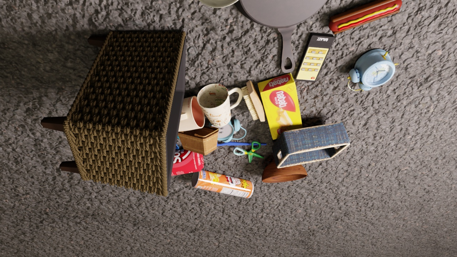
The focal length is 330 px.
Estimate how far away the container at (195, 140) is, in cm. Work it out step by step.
Edge pixels: (178, 136), (217, 136)
Real size parallel to the image plane ≈ 10.7 cm
Apparent size = 217 - 178 = 39 px
Distance from the camera = focal length * real size / apparent size = 330 * 10.7 / 39 = 90.5 cm
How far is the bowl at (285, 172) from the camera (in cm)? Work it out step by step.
Edge pixels: (262, 172), (306, 172)
Real size parallel to the image plane ≈ 14.5 cm
Apparent size = 306 - 262 = 44 px
Distance from the camera = focal length * real size / apparent size = 330 * 14.5 / 44 = 108.8 cm
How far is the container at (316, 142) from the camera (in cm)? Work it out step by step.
Edge pixels: (272, 151), (348, 137)
Real size parallel to the image plane ≈ 22.7 cm
Apparent size = sqrt((348 - 272)^2 + (151 - 137)^2) = 77 px
Distance from the camera = focal length * real size / apparent size = 330 * 22.7 / 77 = 97.3 cm
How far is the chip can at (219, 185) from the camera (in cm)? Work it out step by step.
Edge pixels: (192, 177), (253, 190)
Real size parallel to the image plane ≈ 21.7 cm
Apparent size = sqrt((253 - 192)^2 + (190 - 177)^2) = 62 px
Distance from the camera = focal length * real size / apparent size = 330 * 21.7 / 62 = 115.5 cm
